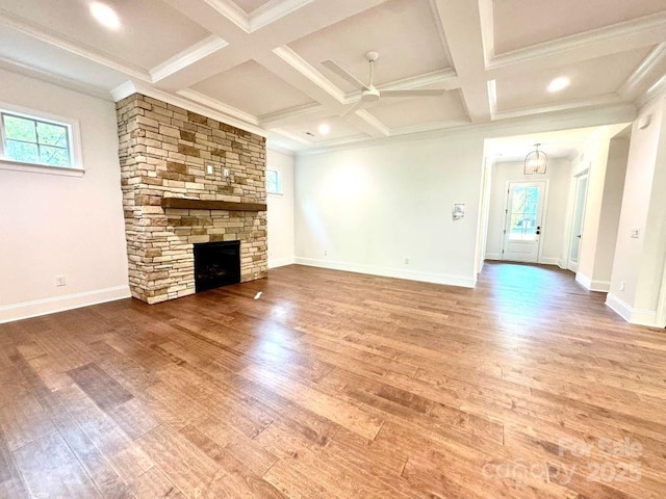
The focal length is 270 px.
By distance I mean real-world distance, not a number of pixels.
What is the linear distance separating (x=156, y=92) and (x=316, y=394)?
4.19 meters

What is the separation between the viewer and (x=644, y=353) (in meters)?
2.63

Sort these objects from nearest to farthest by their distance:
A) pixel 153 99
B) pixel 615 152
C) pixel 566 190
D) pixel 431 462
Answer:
pixel 431 462 → pixel 153 99 → pixel 615 152 → pixel 566 190

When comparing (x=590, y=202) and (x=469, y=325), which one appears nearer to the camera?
(x=469, y=325)

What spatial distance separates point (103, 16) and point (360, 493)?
13.0 ft

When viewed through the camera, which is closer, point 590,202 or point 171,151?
point 171,151

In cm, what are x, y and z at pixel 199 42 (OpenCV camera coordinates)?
(-134, -208, 274)

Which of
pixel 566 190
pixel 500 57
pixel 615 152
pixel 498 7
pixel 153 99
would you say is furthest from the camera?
pixel 566 190

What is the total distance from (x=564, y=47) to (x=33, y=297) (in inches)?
253

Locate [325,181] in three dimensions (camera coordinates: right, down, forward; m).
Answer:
(-0.19, -1.63, 6.54)

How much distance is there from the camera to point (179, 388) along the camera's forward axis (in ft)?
6.69

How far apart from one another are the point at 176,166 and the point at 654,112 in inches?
245

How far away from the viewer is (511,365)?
2.40m

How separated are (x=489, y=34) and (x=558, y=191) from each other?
263 inches

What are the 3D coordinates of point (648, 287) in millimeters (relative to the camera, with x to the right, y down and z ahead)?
(3829, 460, 3322)

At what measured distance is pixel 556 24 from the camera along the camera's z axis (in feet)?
7.75

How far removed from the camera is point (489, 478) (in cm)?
135

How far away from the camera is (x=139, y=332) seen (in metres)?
2.97

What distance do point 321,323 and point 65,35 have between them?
3.87 m

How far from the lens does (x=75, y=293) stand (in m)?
3.66

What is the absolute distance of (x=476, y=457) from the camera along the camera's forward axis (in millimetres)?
1471

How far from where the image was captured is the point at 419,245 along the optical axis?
5441mm

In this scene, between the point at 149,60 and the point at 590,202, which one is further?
the point at 590,202
